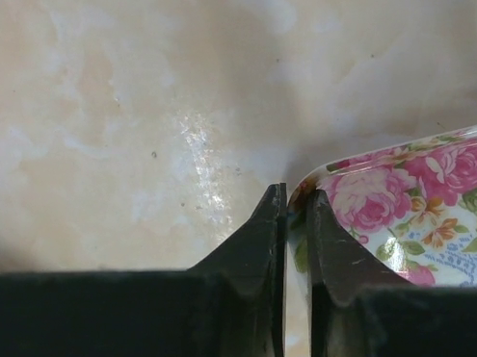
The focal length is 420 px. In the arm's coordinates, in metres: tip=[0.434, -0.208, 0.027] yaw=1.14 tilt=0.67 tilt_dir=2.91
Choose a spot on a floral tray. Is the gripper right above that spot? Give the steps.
Floral tray: at (468, 204)
Going straight down, the gripper lands at: (298, 194)
Error right in the picture ≈ 0.061 m
Error up in the picture ≈ -0.001 m
Picture right, in the arm's axes = (cos(yaw), sin(yaw)) = (cos(1.14), sin(1.14)) = (0.418, 0.909)
Picture up, in the arm's axes = (-sin(yaw), cos(yaw)) = (-0.909, 0.418)
Move = error right × picture right + error up × picture up = 0.061 × (0.418, 0.909) + (-0.001) × (-0.909, 0.418) = (0.026, 0.055) m
Target = tip + move = (0.434, -0.208) + (0.026, 0.055) = (0.460, -0.153) m
Length of the move = √(0.026² + 0.055²) = 0.061 m
Lined up (within 0.02 m)? 0.061 ≥ 0.02, so no
